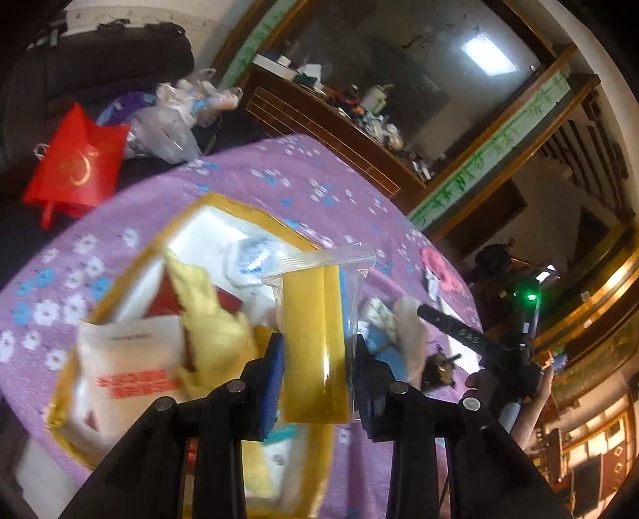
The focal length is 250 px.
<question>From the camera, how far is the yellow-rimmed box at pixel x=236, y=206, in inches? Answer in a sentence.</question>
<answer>From where the picture was taken, the yellow-rimmed box at pixel x=236, y=206 is about 11.0in away.</answer>
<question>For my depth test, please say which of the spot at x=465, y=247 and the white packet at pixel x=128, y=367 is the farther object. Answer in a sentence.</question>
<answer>Of the spot at x=465, y=247 and the white packet at pixel x=128, y=367, the one farther from the camera is the spot at x=465, y=247.</answer>
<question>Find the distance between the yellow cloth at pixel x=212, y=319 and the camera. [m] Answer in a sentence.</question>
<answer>The yellow cloth at pixel x=212, y=319 lies at roughly 0.154m from the camera.</answer>
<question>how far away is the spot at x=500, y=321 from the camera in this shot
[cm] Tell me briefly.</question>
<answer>The spot at x=500, y=321 sits 208.9cm from the camera.</answer>
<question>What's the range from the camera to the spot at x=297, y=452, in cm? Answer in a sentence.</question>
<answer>The estimated depth of the spot at x=297, y=452 from the camera is 16.8cm.</answer>
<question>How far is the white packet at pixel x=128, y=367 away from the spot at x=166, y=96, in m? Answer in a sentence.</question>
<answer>The direct distance between the white packet at pixel x=128, y=367 and the spot at x=166, y=96 works out to 1.066m.</answer>
